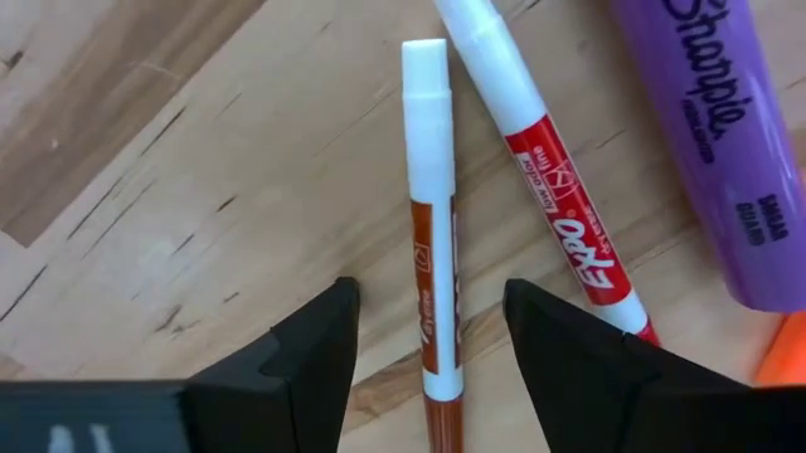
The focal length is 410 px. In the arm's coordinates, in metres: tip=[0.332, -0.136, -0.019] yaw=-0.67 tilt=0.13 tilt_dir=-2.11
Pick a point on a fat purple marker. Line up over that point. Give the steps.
Fat purple marker: pixel (737, 132)
Spot straight below the gripper: (443, 301)
Error right in the image ≈ 0.046 m
Error up in the image ≈ 0.050 m
Image right, in the arm's axes = (cos(yaw), sin(yaw)) = (cos(-0.67), sin(-0.67)) = (0.784, -0.621)
Image up, in the arm's axes = (-sin(yaw), cos(yaw)) = (0.621, 0.784)
Move = error right × image right + error up × image up = 0.046 × (0.784, -0.621) + 0.050 × (0.621, 0.784) = (0.067, 0.011) m
New position = tip + move = (0.332, -0.136) + (0.067, 0.011) = (0.399, -0.125) m
Distance to move = √(0.067² + 0.011²) = 0.068 m
Lined up before moving (within 0.02 m)? 0.068 ≥ 0.02, so no
